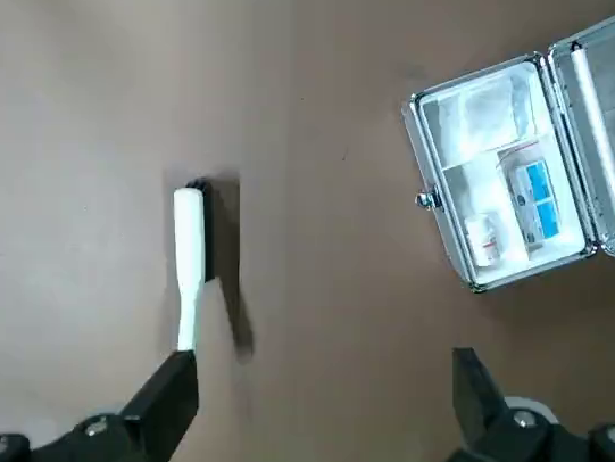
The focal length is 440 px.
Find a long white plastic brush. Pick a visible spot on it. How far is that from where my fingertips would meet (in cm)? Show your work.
Where the fingertips would meet: at (328, 353), depth ≈ 15.6 cm
Long white plastic brush: at (190, 248), depth ≈ 60.7 cm
Forward = object depth - fingertip depth = 60.7 - 15.6 = 45.1 cm
Right of the fingertips ≈ -21.6 cm
Down from the fingertips ≈ 1.4 cm
Straight-line distance = sqrt(forward^2 + right^2 + down^2) = sqrt(45.1^2 + (-21.6)^2 + 1.4^2) = 50.0 cm
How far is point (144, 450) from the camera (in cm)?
10.8
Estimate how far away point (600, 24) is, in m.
0.43
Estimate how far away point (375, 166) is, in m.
0.63
